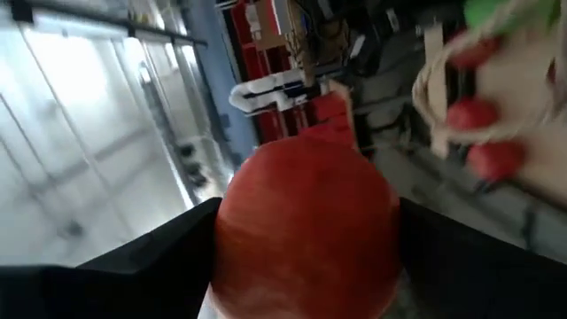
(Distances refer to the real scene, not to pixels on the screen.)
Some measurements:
Measure how far the spot at pixel (257, 95) and the spot at pixel (481, 31) are from each other. No need to be exact.

Estimated: 198 cm.

Measure how far the spot at pixel (496, 268) and the spot at pixel (478, 19) are from each other. No need to be exact.

Estimated: 52 cm.

Measure how far the spot at pixel (303, 95) and the spot at pixel (213, 266) are from each other. No need to be exact.

Estimated: 242 cm.

